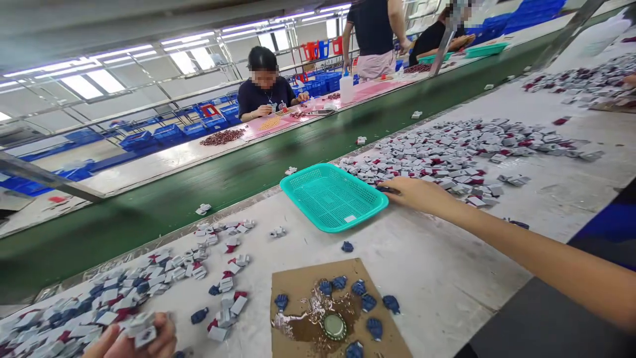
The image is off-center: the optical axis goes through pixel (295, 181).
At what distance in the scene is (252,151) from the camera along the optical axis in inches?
28.69

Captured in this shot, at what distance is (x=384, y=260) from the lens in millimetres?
259

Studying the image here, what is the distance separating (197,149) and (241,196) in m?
0.619

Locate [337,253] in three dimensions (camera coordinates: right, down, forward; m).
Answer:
(0.075, 0.171, 0.282)

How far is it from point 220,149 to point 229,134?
0.198 m

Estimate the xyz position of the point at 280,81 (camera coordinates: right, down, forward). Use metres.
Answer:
(-0.099, -0.843, 0.996)

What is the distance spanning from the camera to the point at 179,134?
3.542 m

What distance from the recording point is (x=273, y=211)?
1.279 feet

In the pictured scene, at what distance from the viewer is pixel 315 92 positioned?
3.649 metres

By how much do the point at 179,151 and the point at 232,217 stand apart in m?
0.849

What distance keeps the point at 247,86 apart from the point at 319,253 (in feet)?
4.100

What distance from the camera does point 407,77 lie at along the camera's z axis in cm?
108.7

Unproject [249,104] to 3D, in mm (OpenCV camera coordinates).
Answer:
(-331, -727, 1119)

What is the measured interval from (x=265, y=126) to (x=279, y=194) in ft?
2.233

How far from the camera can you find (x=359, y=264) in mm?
262

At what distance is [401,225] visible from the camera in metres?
0.303

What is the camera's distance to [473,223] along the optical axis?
223mm

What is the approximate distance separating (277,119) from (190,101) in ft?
17.767
